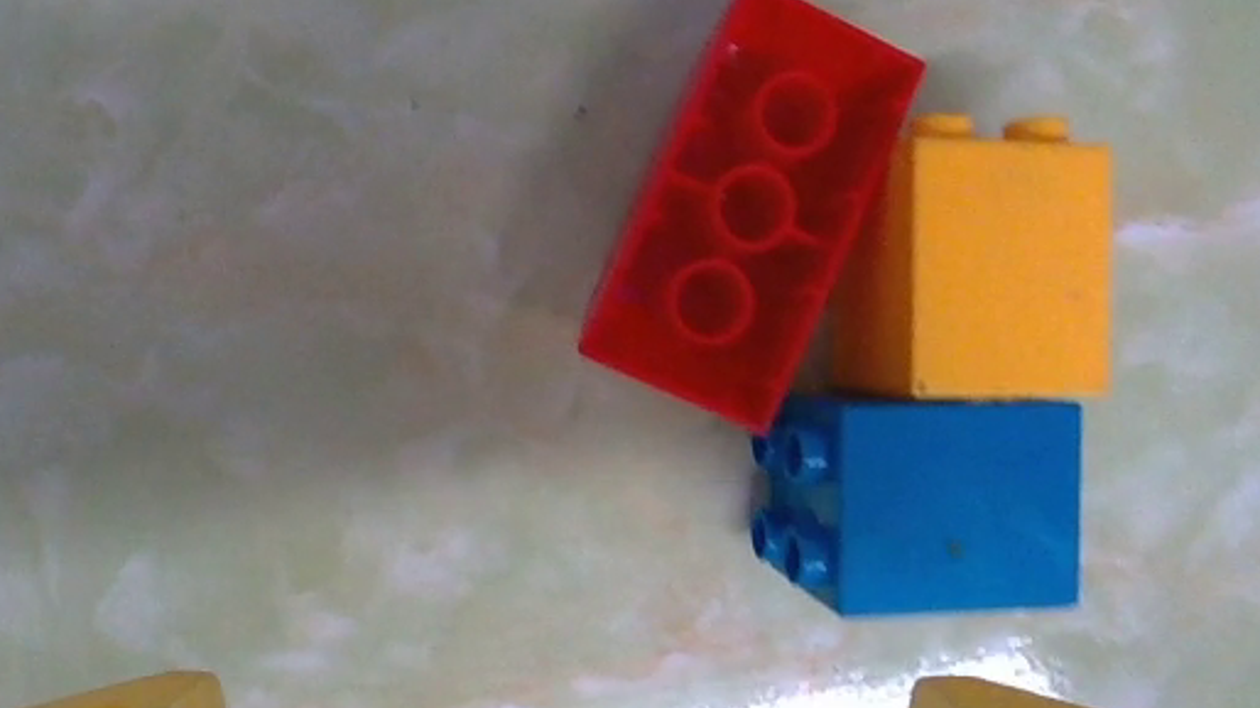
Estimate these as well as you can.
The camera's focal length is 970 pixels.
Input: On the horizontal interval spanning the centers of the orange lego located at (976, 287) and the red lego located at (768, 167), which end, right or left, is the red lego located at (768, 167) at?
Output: Left.
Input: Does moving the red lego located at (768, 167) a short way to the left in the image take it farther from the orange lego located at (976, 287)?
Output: Yes.
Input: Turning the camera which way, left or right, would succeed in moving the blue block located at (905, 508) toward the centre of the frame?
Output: Right.
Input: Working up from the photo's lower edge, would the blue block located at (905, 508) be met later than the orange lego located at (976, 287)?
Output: No.
